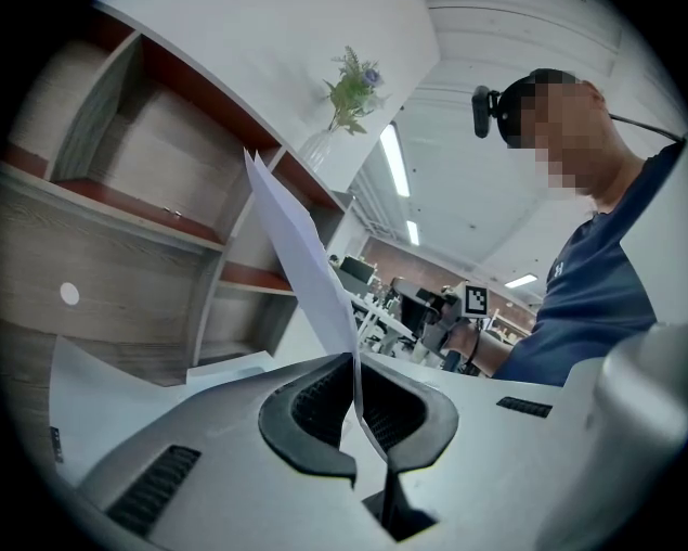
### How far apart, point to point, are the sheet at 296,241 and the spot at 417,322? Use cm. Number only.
30.2

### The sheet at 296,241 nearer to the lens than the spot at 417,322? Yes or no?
yes

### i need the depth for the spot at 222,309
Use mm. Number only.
417

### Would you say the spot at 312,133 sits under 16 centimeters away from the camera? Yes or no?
no

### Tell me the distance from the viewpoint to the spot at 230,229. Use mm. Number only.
253

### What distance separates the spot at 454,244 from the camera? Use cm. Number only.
337.2

